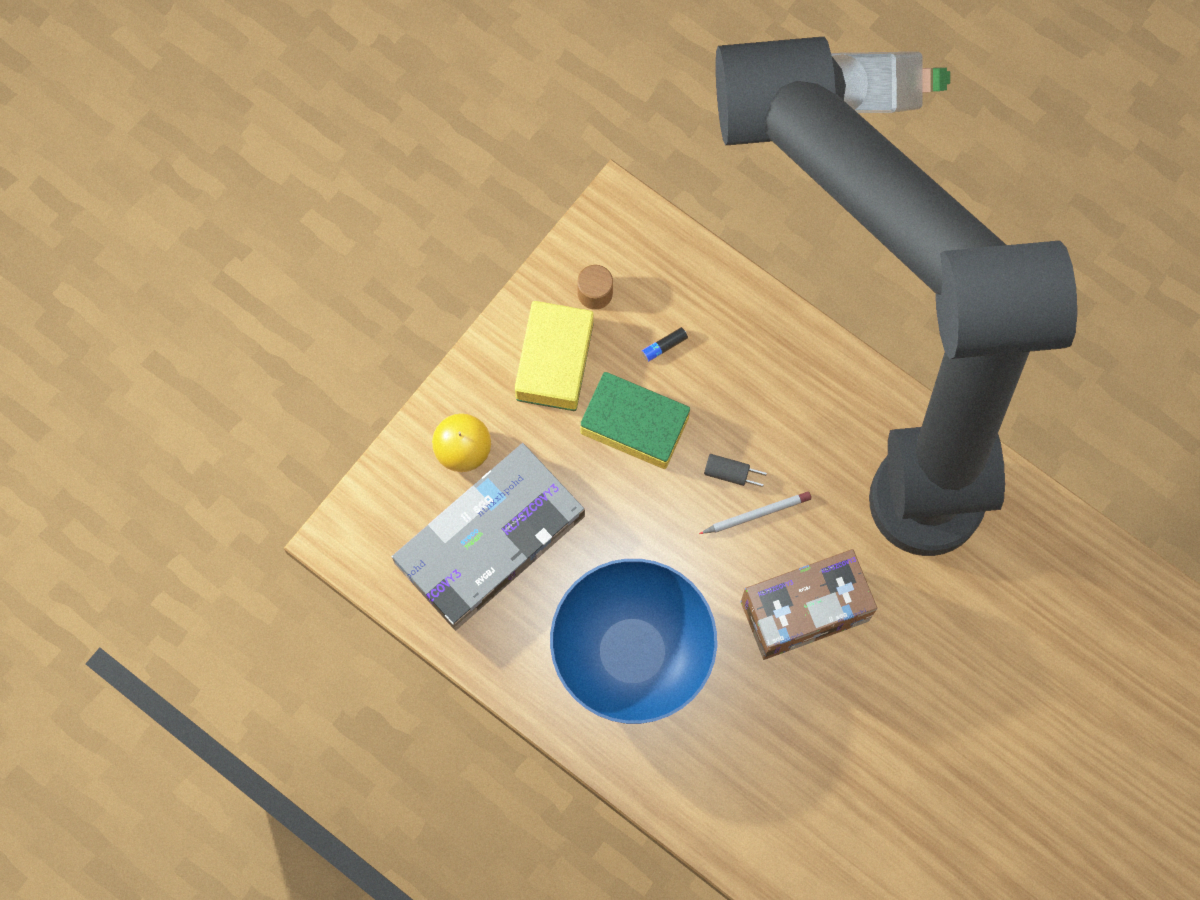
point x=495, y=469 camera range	2.17 m
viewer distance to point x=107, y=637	3.00 m
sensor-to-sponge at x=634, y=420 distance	2.19 m
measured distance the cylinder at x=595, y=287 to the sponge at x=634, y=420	0.15 m
